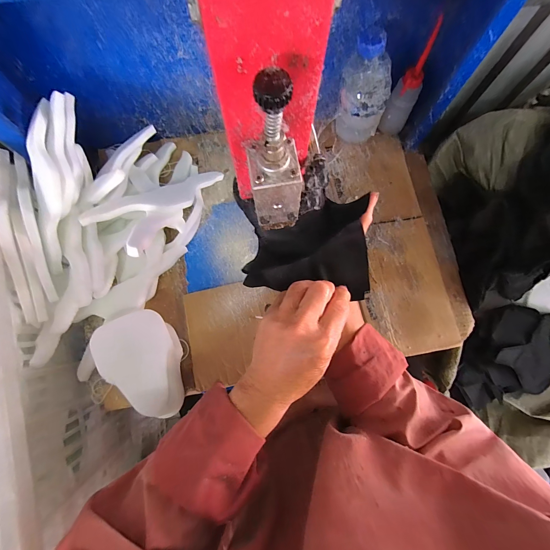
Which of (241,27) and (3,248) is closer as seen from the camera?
(241,27)

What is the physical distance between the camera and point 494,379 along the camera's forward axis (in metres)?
0.594

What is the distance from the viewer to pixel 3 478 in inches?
11.79

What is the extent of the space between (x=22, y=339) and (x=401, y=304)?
1.945 feet

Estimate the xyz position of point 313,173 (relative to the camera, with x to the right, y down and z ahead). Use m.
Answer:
(0.030, -0.079, 0.218)

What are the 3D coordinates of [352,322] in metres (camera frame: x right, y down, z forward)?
(0.094, 0.058, 0.336)

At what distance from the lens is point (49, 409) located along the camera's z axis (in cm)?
42.4

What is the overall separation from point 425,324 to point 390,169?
11.87 inches

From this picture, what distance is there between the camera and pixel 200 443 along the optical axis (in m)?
0.259

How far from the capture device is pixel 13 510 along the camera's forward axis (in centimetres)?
29.9

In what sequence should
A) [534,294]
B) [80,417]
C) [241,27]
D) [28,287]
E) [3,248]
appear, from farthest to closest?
[534,294]
[80,417]
[28,287]
[3,248]
[241,27]

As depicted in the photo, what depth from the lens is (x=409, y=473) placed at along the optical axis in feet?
0.813

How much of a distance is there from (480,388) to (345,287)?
1.665 feet

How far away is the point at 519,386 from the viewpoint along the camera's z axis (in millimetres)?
597

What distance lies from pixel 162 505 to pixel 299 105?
340 millimetres

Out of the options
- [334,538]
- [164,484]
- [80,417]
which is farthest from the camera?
[80,417]

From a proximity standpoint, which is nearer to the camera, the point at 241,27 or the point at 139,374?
the point at 241,27

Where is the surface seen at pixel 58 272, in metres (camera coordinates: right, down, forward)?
(-0.329, -0.003, 0.423)

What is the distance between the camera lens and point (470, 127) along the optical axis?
1.777 feet

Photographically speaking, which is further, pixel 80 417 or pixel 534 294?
pixel 534 294

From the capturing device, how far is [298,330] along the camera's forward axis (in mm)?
249

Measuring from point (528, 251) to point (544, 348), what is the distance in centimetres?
29.9

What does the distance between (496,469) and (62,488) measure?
1.776ft
